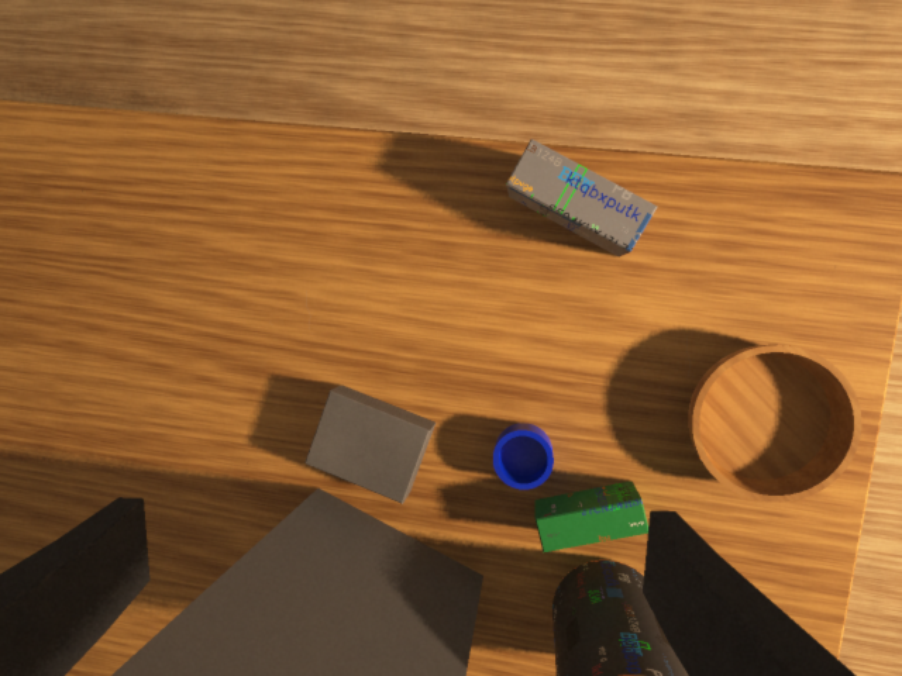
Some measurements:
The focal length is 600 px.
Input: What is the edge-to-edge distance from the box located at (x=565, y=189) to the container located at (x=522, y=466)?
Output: 0.115m
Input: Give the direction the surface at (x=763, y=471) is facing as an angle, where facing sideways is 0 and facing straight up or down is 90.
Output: 90 deg
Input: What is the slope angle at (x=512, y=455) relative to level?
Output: 0 deg
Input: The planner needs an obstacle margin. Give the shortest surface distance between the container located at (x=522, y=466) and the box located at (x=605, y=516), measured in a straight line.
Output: 0.014m
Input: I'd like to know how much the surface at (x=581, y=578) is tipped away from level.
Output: 90 deg
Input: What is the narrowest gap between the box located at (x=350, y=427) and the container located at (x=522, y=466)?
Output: 0.040m
